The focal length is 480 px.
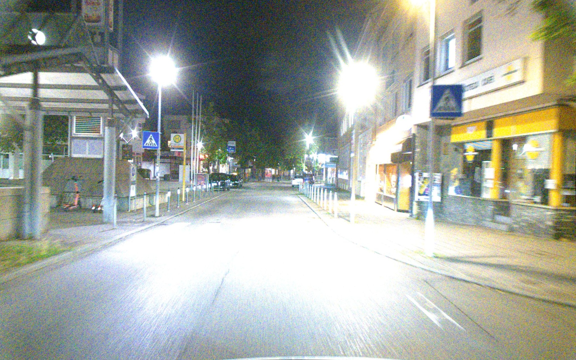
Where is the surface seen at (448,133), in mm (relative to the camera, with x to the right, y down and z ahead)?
(5827, -1570, 18115)

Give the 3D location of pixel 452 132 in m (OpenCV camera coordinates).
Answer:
(5.80, -1.55, 17.57)

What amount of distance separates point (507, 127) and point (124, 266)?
1109cm

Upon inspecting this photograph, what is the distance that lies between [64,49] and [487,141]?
12.4 meters

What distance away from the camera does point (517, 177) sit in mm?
14531

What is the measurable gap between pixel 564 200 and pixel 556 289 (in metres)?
6.22

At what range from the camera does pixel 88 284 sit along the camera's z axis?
6891 mm

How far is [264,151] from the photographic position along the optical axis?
258 ft

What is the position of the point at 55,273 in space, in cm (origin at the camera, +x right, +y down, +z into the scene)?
(-365, 142, 745)

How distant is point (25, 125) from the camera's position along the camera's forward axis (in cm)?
1031

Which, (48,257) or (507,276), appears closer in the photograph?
(507,276)

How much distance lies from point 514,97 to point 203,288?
8.91 m

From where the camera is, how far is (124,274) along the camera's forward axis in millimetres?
7764

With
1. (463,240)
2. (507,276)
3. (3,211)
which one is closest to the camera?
(507,276)

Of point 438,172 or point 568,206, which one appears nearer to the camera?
point 568,206

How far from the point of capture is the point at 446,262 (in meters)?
8.65

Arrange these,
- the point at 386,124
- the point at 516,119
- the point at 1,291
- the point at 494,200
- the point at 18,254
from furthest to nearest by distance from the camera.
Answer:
the point at 386,124, the point at 494,200, the point at 516,119, the point at 18,254, the point at 1,291

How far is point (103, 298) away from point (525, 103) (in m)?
10.6

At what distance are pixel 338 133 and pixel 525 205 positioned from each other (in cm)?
5316

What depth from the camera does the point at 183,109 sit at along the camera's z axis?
261 ft

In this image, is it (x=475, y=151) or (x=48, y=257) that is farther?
(x=475, y=151)

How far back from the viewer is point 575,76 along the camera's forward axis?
9.32 meters

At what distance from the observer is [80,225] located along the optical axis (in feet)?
47.3
